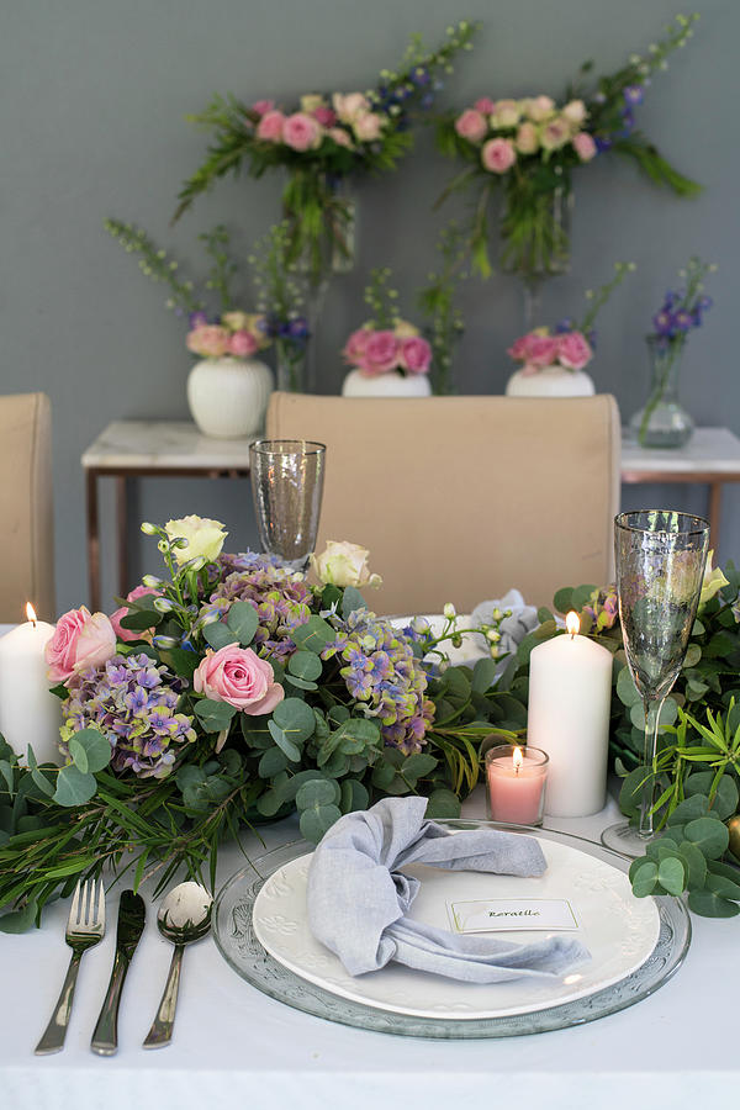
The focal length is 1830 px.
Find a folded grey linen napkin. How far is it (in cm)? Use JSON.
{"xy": [386, 897], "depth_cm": 114.9}
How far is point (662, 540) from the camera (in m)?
1.249
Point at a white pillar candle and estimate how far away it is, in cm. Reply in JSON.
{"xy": [571, 719], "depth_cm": 138.2}
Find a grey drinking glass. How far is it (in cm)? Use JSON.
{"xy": [654, 625], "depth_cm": 127.0}
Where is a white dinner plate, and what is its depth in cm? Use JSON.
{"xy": [449, 998], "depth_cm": 109.6}
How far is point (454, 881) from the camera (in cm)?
123.8
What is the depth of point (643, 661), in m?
1.285
